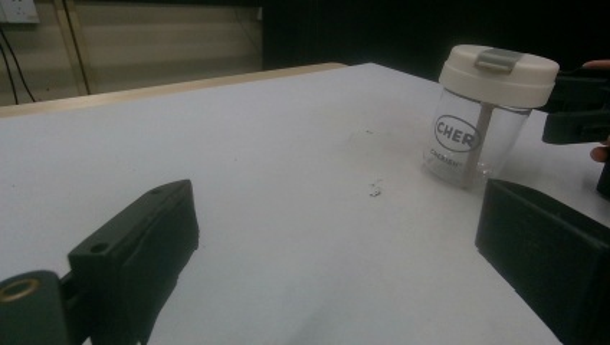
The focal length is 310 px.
- How far is the cup located at (x=491, y=117) from me, looking through this camera in centimeters?
- 25.3 cm.
- How far is pixel (x=479, y=114) from me, looking through this camera in centimeters?
- 25.5 cm.
- How far is pixel (x=419, y=210) from me, looking through this camera in centimeters?
- 25.5 cm.
- How far is pixel (x=334, y=58) from me, looking through this camera in centimeters?
- 123.1 cm.
